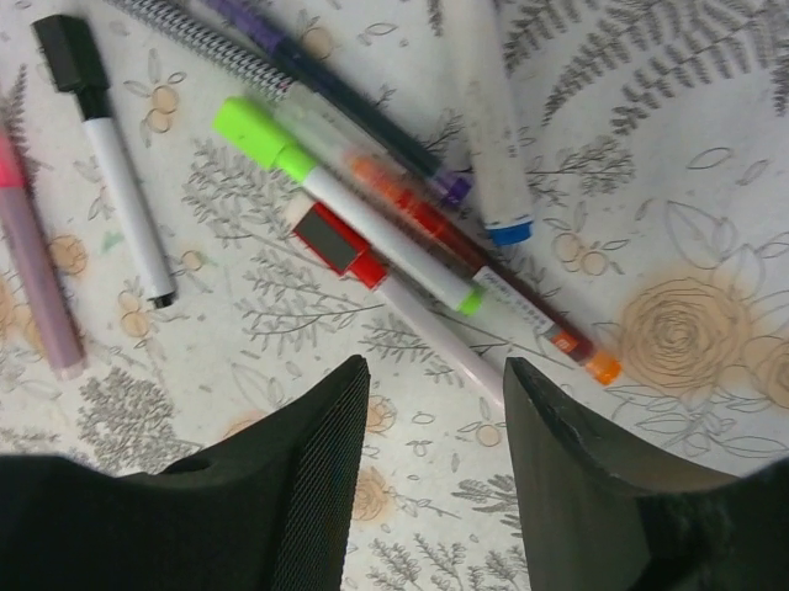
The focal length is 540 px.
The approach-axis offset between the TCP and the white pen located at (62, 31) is 0.100 m.
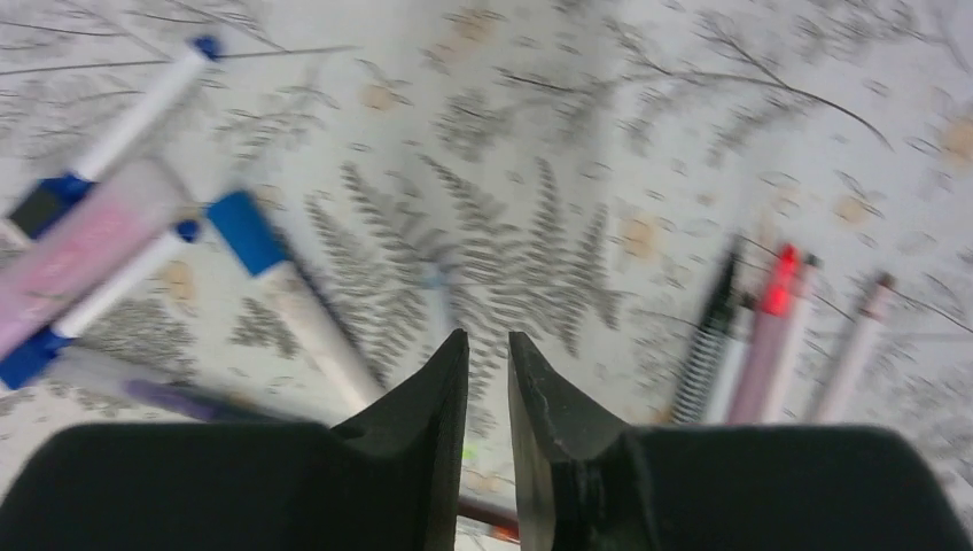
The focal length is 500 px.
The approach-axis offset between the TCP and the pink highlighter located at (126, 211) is 0.052 m.
